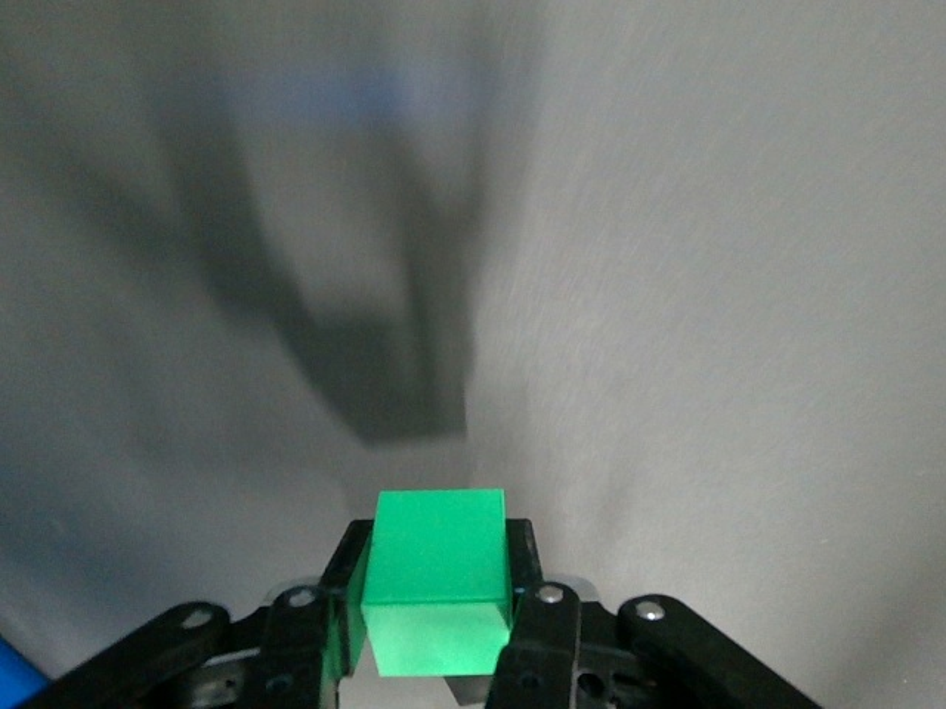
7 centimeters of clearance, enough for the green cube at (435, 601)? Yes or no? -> yes
